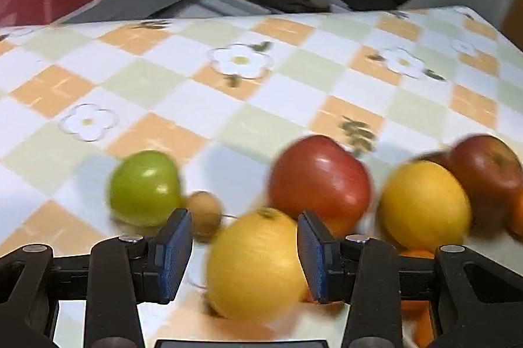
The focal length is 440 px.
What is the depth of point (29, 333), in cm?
6.0
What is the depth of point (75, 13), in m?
0.953
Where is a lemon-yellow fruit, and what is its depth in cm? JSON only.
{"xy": [256, 279], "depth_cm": 19.5}
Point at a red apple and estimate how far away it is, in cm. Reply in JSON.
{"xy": [314, 174], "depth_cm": 24.3}
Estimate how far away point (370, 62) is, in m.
0.436
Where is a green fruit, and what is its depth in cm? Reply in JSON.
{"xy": [145, 192], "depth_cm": 23.9}
